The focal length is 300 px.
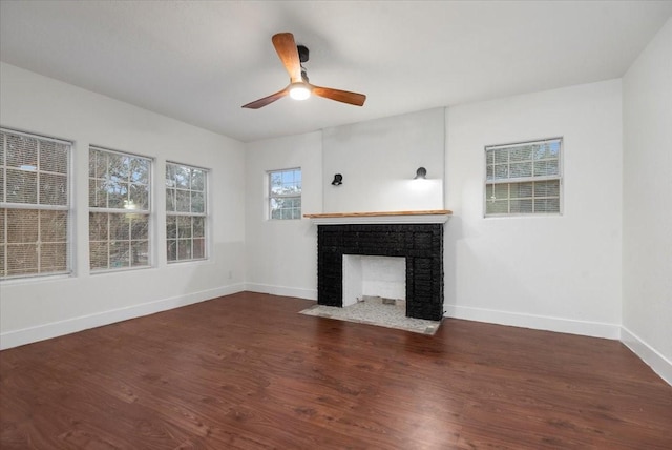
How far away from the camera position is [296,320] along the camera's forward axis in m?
3.73

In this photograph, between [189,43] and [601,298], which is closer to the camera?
[189,43]

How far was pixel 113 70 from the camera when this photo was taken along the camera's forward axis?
9.76ft

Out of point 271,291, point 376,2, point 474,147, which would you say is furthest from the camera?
point 271,291

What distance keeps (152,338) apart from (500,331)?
3714 millimetres

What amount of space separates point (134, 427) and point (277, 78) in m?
3.09

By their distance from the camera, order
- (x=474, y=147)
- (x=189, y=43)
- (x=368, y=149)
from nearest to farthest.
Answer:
(x=189, y=43) → (x=474, y=147) → (x=368, y=149)

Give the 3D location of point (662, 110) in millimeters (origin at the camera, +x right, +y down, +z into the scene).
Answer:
(2545, -889, 2336)

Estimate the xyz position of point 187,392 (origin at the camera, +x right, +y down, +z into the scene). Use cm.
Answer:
(-102, 115, 206)

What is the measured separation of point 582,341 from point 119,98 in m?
5.80

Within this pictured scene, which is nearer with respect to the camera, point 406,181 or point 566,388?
point 566,388

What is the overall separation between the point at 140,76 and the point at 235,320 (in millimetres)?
2888

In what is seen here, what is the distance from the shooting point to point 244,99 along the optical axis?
3.63 meters

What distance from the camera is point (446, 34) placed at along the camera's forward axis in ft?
7.84

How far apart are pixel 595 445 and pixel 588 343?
5.89 feet

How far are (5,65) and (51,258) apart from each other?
6.24 feet

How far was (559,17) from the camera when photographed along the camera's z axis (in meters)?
2.19

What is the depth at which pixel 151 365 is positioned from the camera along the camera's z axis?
248cm

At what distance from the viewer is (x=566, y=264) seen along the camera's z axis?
3.27 metres

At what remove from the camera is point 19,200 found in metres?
2.99

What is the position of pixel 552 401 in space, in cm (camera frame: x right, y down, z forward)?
(141, 115, 195)

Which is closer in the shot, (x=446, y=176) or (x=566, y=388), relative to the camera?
(x=566, y=388)

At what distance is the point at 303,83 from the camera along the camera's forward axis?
2.55m
